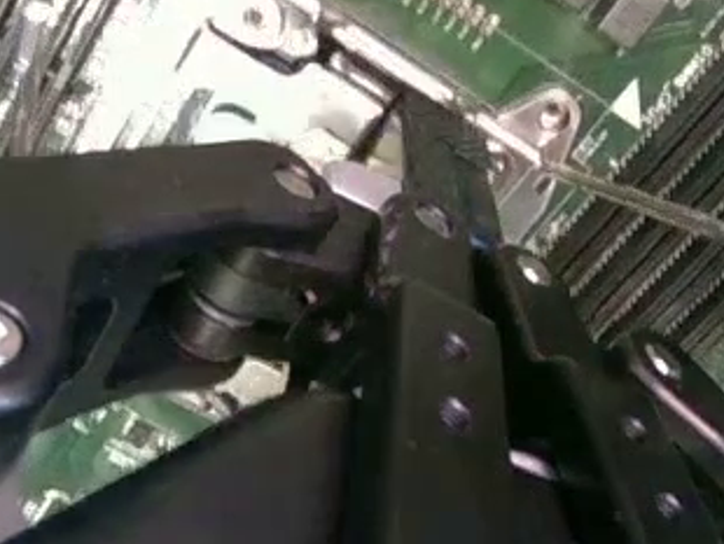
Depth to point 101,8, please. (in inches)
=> 6.0
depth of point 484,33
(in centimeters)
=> 15.2
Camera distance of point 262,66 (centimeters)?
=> 15.1
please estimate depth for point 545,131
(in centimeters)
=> 15.9
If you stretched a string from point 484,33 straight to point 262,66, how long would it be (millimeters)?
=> 37
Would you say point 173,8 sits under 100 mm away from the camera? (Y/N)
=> N
